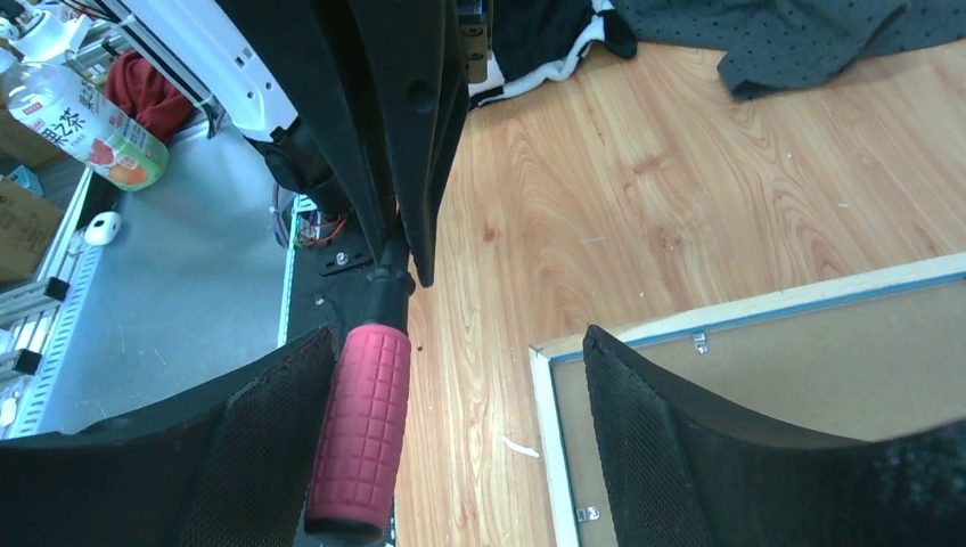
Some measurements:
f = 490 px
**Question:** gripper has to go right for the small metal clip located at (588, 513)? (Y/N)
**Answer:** Y

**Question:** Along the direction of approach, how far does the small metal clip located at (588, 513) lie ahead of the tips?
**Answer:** 0.009 metres.

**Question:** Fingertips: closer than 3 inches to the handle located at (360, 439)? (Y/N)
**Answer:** Y

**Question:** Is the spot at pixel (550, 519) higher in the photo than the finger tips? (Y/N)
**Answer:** N.

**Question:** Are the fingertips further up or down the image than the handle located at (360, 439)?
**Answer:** Up.

